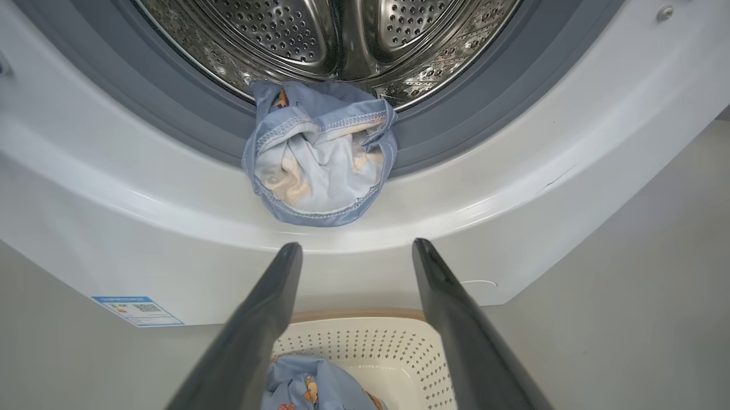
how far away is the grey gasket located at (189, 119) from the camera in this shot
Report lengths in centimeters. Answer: It's roughly 16.8cm from the lens.
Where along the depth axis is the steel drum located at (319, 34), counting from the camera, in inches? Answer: That's 16.9in.
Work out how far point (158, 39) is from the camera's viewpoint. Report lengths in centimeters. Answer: Close to 18.3cm.
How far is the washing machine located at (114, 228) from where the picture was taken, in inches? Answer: About 8.0in.
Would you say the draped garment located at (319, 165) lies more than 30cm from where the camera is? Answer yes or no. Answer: No
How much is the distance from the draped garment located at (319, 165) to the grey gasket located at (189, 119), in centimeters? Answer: Around 8.3cm, point to point.
